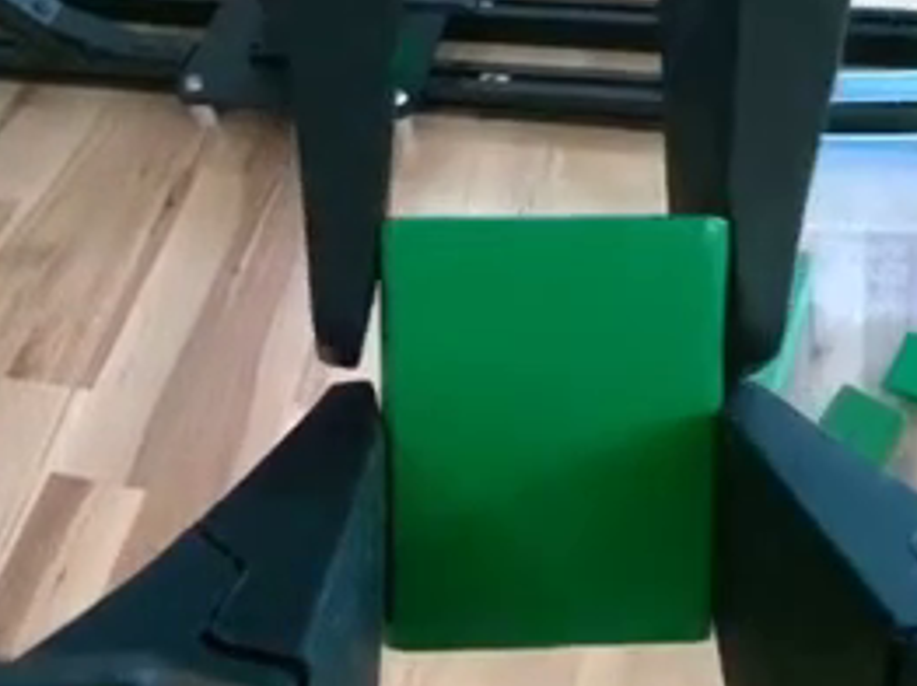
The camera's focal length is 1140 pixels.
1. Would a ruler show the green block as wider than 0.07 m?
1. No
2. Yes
1. No
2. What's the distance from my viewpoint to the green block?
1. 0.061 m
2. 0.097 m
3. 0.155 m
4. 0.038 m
2. 0.097 m
